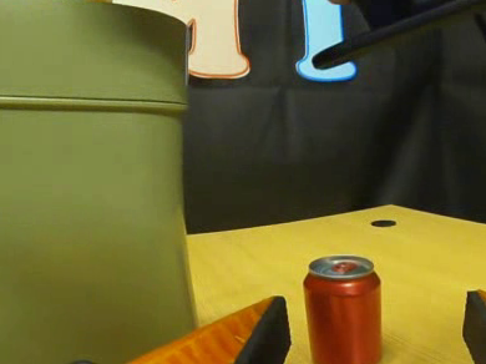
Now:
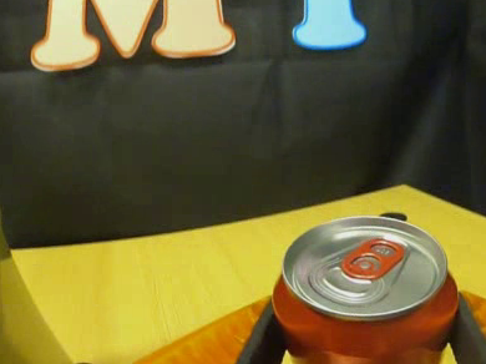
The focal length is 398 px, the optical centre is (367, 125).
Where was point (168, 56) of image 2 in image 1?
[195, 76]
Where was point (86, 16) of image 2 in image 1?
hidden
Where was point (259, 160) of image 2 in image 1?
[265, 172]
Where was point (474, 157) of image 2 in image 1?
[452, 182]
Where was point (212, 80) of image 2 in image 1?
[230, 100]
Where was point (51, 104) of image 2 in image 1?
hidden
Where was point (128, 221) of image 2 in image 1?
hidden
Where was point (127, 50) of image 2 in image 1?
hidden
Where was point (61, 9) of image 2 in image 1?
hidden
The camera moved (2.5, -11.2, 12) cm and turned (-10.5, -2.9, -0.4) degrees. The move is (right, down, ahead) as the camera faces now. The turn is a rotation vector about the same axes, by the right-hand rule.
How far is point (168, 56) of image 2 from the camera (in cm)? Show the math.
Same point in image 1: (195, 76)
Lens distortion: too large to triangulate
Depth ≈ 58.0 cm
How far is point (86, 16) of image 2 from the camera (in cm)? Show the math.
Same point in image 1: hidden, so can't triangulate
Depth ≈ 48.2 cm
